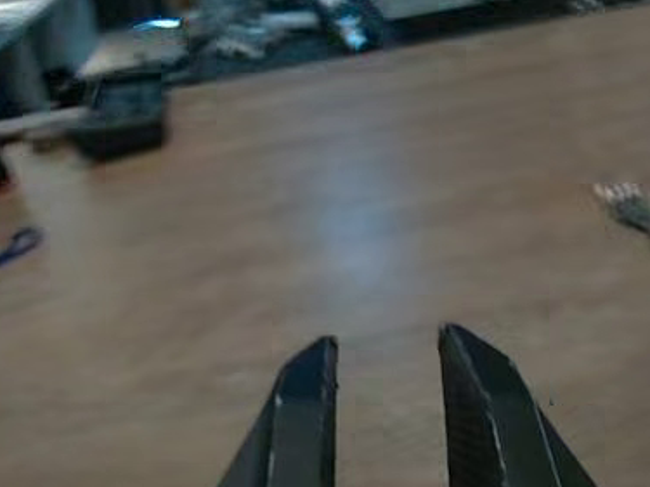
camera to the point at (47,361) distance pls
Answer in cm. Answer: 39.4 cm.
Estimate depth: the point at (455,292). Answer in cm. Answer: 37.7 cm.
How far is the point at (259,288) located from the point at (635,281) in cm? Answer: 20.5 cm.
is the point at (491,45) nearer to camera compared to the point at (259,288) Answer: No.
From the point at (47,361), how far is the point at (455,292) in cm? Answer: 22.6 cm.
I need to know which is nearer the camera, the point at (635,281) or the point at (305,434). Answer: The point at (305,434).
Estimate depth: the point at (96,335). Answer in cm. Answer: 40.7 cm.
